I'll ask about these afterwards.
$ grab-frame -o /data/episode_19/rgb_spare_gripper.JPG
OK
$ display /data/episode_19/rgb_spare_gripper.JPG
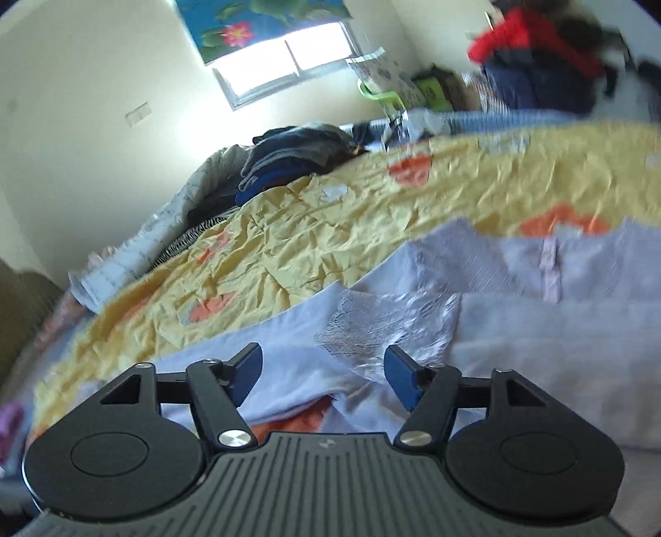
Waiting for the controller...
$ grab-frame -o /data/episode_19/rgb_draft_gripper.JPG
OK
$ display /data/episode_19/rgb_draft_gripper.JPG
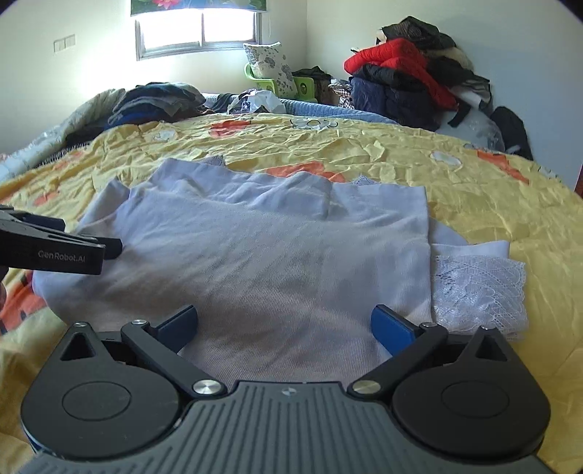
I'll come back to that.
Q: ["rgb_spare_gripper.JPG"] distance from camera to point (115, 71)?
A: 1324 mm
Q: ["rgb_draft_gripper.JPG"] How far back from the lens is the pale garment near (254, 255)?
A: 186 mm
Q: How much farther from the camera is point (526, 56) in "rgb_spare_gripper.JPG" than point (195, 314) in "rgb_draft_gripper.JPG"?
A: 687 mm
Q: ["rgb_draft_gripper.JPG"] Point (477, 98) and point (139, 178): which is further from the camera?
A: point (477, 98)
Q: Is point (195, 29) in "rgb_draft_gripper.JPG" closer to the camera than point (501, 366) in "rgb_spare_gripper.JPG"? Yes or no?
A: no
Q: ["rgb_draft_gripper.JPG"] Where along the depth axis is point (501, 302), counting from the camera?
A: 129 mm
